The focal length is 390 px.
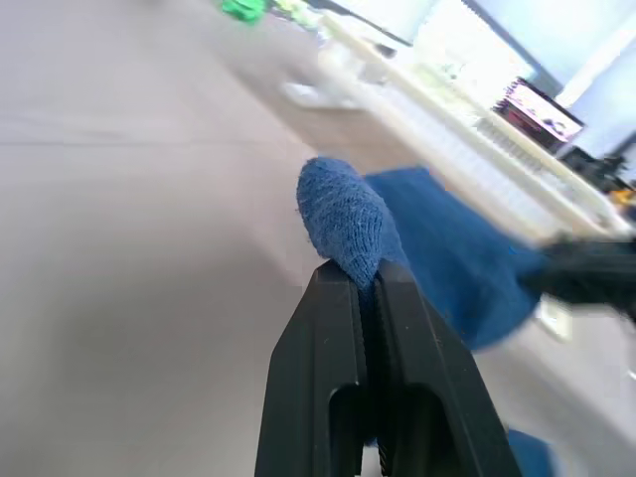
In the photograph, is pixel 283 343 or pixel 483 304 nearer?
pixel 283 343

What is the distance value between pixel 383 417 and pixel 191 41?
432 mm

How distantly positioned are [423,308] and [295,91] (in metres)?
0.415

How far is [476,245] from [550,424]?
6.53 inches

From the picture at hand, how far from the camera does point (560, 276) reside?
0.536 feet

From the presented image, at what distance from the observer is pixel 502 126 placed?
1.665 feet

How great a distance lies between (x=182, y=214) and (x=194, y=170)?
4.5 cm

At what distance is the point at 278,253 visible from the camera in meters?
0.229

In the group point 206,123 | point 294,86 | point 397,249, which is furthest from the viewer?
point 294,86

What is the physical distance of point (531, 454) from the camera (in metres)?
0.203

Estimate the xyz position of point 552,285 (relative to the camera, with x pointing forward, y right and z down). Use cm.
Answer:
(16.5, 9.9, 2.0)

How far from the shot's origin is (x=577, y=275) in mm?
163

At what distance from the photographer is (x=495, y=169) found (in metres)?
0.303

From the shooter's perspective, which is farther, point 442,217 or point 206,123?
point 206,123

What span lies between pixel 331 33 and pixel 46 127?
0.816 ft

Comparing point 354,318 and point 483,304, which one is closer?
point 354,318

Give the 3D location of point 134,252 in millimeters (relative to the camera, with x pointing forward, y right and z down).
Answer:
(177, -83, 6)

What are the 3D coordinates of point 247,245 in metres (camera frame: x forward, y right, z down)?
(0.220, -0.039, 0.004)

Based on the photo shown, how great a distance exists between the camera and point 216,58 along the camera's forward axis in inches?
15.86

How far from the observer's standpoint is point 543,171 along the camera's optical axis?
1.581 feet

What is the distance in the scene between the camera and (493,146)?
300 mm

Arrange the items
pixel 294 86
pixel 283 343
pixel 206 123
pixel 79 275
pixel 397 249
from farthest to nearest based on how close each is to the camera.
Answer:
1. pixel 294 86
2. pixel 206 123
3. pixel 79 275
4. pixel 397 249
5. pixel 283 343
